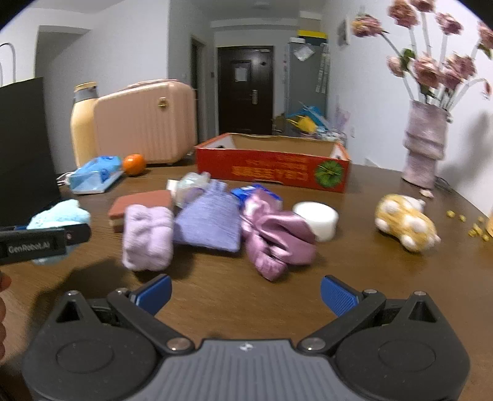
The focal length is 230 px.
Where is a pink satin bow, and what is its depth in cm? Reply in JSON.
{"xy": [279, 238], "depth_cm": 23.6}
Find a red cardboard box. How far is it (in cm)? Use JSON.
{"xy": [295, 162], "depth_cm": 43.5}
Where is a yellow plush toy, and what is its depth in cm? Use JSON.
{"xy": [399, 217], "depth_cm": 27.3}
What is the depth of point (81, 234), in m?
0.173
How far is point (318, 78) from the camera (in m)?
2.480
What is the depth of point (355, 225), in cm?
33.2
